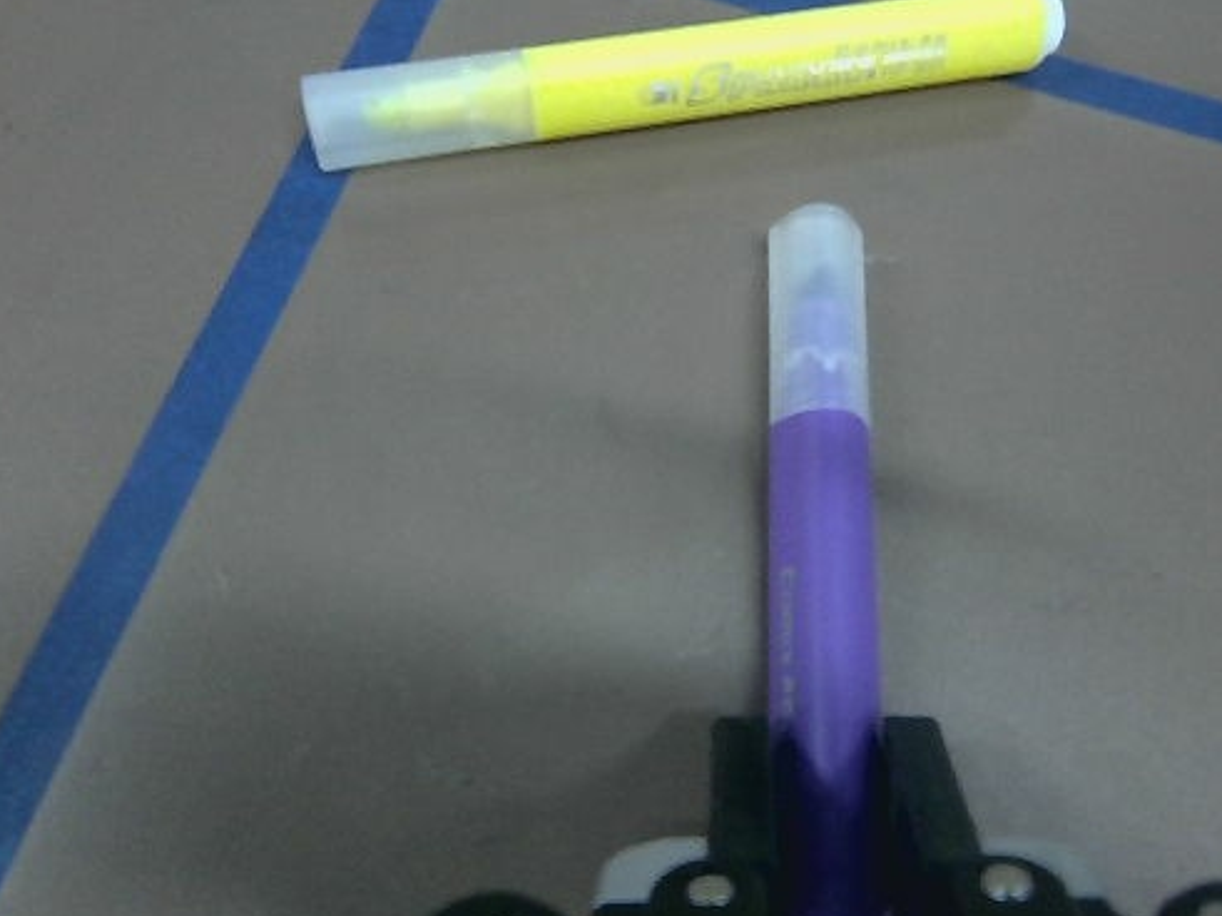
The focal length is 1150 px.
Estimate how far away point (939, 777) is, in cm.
13.9
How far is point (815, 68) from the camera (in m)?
0.204
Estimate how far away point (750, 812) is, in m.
0.131
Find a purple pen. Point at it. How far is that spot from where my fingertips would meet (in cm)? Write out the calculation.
Where the fingertips would meet: pixel (825, 791), depth ≈ 16.0 cm
Purple pen: pixel (820, 479), depth ≈ 17.1 cm
Forward = object depth - fingertip depth = 17.1 - 16.0 = 1.1 cm
Right of the fingertips ≈ 0.0 cm
Down from the fingertips ≈ -4.2 cm
Straight-line distance = sqrt(forward^2 + right^2 + down^2) = sqrt(1.1^2 + 0.0^2 + (-4.2)^2) = 4.3 cm
